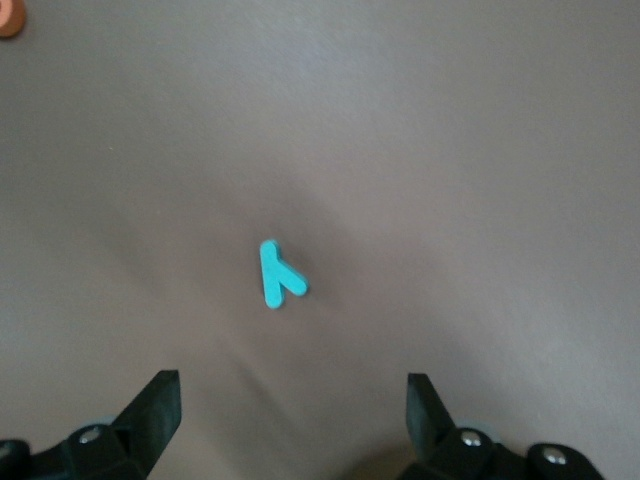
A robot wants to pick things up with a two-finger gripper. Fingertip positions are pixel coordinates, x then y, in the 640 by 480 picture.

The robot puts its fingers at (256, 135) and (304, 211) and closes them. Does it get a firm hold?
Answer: No

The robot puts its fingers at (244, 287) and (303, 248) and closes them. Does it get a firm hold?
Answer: Yes

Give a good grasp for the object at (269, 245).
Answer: [[229, 301], [331, 245]]

